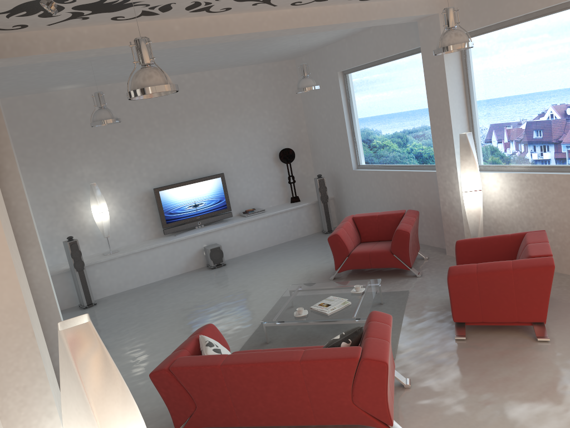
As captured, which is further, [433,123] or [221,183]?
[221,183]

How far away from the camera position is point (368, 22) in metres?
5.97

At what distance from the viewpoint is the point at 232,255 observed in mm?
9306

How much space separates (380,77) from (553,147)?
3.21 m

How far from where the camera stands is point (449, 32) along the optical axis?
4786 millimetres

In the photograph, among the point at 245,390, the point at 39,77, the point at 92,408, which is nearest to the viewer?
the point at 92,408

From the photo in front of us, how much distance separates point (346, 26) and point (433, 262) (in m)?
3.43

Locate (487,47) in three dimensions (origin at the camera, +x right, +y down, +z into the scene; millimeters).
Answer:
(2520, -2076, 6148)

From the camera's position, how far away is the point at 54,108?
8289 millimetres

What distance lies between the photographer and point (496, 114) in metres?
6.27

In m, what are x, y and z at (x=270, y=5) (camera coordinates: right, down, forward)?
(-0.15, -2.12, 5.01)

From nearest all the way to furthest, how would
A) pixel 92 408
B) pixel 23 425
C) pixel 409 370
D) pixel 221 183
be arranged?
pixel 92 408 → pixel 23 425 → pixel 409 370 → pixel 221 183

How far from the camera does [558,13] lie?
5.27 meters

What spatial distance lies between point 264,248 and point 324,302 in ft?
13.9

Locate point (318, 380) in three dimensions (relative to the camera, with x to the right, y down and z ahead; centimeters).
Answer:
(23, 115, 342)

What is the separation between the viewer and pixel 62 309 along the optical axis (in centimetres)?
807

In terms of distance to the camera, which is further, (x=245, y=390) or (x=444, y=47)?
(x=444, y=47)

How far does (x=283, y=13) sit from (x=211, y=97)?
4345 millimetres

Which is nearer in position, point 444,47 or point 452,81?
point 444,47

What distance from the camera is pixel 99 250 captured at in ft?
28.9

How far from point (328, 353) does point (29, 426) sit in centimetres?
195

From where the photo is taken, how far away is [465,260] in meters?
5.48

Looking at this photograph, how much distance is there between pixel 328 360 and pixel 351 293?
7.75 feet
